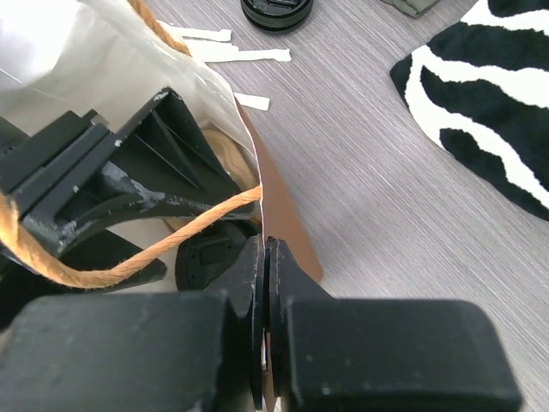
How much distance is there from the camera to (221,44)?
42.7 cm

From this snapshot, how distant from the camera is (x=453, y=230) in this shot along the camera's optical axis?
373mm

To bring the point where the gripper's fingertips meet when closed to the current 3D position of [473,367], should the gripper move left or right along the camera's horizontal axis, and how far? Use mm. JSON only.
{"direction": "right", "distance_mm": 21}

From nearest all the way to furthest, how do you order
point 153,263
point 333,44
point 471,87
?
1. point 153,263
2. point 471,87
3. point 333,44

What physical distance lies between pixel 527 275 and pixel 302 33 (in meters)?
0.381

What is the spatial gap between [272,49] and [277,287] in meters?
0.396

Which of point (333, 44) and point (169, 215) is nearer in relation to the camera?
point (169, 215)

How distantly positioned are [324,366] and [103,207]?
10.8cm

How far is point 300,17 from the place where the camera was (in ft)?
1.300

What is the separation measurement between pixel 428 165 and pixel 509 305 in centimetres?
17.3

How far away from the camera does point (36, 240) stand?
97mm

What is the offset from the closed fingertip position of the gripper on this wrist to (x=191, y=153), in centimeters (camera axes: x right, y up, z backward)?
(-4.2, 4.6, -2.9)

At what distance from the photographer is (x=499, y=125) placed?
334mm

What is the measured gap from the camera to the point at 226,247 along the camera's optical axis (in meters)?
0.273

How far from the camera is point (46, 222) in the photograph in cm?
9.7

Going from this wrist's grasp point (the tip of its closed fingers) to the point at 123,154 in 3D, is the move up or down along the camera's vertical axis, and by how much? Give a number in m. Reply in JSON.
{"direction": "up", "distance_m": 0.040}

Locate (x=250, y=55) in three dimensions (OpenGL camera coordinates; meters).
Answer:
(-0.032, 0.189, -0.422)

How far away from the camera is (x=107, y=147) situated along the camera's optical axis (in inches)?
4.81

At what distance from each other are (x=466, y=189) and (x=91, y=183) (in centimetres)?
38.0

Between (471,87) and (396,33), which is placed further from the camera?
(396,33)

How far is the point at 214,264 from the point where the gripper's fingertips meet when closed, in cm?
13.6

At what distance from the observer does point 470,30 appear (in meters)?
0.336

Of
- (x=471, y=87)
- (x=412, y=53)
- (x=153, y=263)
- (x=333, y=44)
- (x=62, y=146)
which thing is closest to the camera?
(x=62, y=146)

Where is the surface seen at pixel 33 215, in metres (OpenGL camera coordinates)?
(-0.070, -0.003, -0.096)

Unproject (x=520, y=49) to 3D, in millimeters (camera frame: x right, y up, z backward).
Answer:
(218, 139, -297)

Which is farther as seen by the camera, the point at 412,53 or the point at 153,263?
the point at 412,53

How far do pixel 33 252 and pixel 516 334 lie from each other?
17.08 inches
